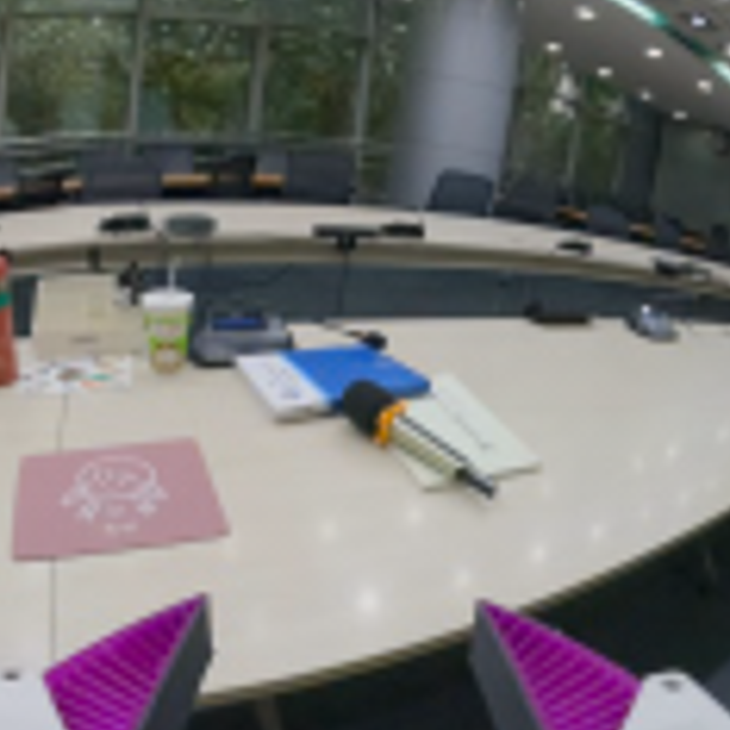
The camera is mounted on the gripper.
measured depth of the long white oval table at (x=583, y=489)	0.76 m.
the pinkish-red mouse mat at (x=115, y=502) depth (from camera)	0.60 m.
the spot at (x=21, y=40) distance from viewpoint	3.77 m.
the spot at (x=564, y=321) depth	1.54 m.
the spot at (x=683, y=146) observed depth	8.18 m.
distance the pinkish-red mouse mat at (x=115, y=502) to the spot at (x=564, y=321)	1.33 m.
